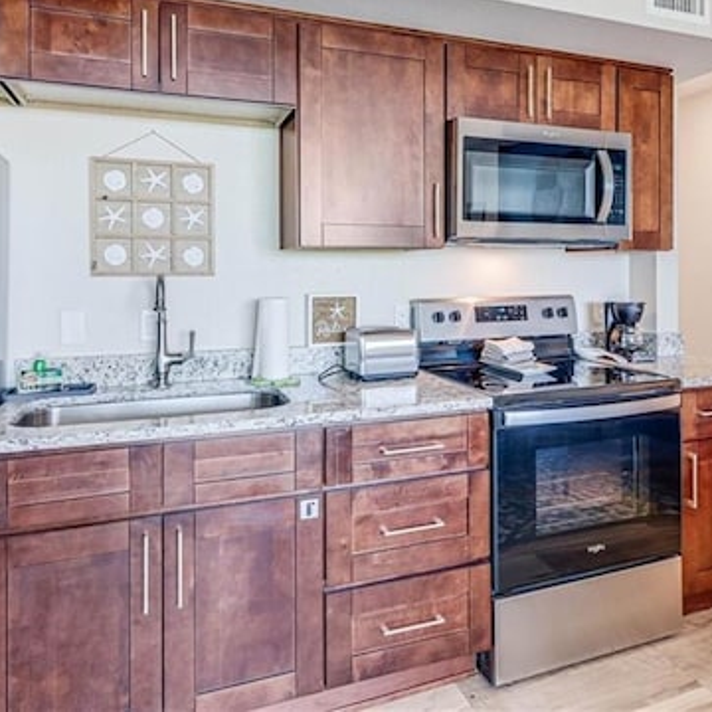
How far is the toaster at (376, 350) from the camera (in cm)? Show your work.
Edges: (342, 354), (420, 354)
Real size ≈ 28.9 cm
Size in pixels = 420 − 342 = 78 px
Focal length ≈ 630 px
Depth = focal length × real size ÷ size in pixels = 630 × 28.9 ÷ 78 = 233.4 cm
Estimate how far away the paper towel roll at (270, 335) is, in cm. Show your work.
Edges: (275, 297), (269, 383)
Real size ≈ 31.3 cm
Size in pixels = √((275 − 269)² + (383 − 297)²) = 86 px
Depth = focal length × real size ÷ size in pixels = 630 × 31.3 ÷ 86 = 229.3 cm
